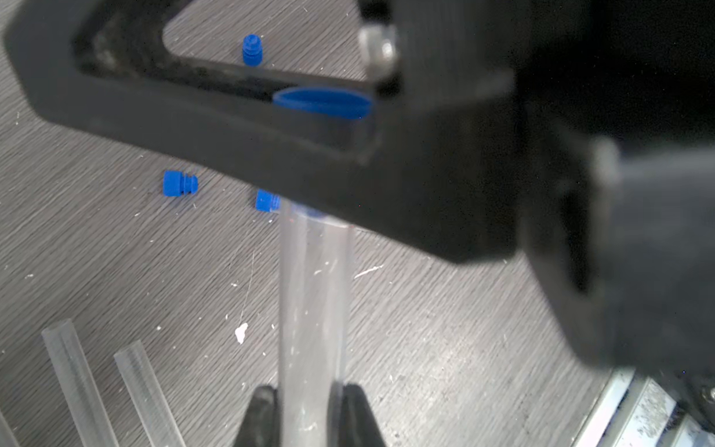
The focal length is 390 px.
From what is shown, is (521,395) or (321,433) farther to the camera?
(521,395)

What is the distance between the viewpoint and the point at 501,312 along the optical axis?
288 mm

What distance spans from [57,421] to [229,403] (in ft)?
0.310

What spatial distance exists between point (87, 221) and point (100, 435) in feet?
0.382

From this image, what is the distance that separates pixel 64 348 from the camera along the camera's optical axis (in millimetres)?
205

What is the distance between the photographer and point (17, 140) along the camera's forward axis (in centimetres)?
22.3

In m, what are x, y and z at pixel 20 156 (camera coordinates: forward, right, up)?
(0.222, -0.221, 0.040)

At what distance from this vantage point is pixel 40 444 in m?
0.197

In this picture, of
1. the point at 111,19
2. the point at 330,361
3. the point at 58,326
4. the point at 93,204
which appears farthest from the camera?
the point at 93,204

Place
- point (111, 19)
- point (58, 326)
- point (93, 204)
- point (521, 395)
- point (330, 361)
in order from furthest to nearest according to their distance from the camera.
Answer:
point (521, 395)
point (93, 204)
point (58, 326)
point (330, 361)
point (111, 19)

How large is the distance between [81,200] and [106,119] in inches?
8.72

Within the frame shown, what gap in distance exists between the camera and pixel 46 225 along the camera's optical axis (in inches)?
8.58

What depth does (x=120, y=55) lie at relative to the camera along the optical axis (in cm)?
5.9

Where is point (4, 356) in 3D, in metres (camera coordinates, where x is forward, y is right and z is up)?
(0.199, -0.201, -0.072)

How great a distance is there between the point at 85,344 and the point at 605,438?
0.328 meters

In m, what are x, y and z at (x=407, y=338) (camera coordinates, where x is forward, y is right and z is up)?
(0.266, 0.030, -0.068)

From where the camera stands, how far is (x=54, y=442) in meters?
0.199

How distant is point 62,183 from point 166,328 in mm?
113

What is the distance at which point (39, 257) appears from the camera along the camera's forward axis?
0.701ft

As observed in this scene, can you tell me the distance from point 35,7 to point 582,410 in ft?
1.098

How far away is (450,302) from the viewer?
0.279 meters

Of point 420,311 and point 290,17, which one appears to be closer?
point 420,311

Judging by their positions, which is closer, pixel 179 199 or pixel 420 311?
pixel 179 199
